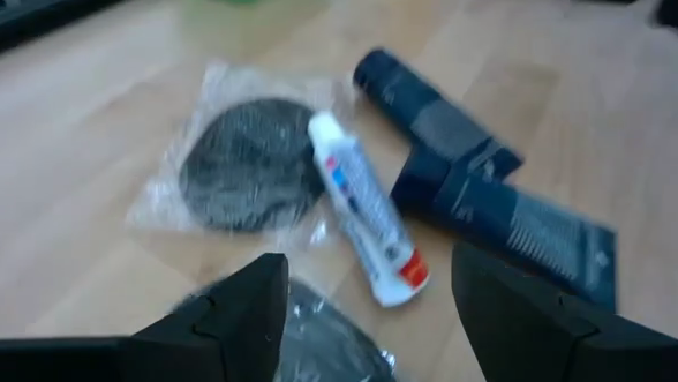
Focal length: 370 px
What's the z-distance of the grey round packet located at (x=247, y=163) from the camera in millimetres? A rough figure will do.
roughly 187 mm
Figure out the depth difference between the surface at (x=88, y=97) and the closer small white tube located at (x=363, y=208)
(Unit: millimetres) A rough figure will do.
roughly 82 mm
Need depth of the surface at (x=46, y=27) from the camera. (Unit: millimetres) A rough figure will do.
roughly 281 mm
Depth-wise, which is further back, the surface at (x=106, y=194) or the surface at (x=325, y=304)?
the surface at (x=106, y=194)
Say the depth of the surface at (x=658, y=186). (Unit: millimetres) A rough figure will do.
roughly 189 mm
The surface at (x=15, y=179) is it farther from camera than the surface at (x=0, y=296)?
yes
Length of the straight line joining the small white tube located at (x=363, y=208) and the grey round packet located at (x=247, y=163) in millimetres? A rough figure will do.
roughly 70 mm
